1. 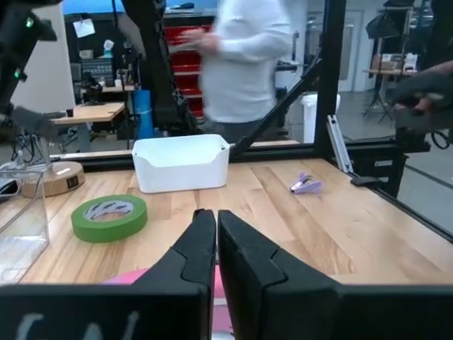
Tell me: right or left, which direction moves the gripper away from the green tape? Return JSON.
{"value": "right"}

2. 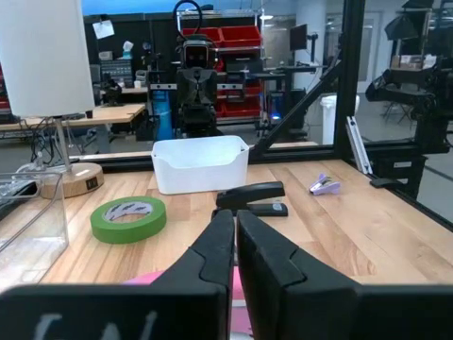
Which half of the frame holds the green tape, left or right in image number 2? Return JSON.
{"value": "left"}

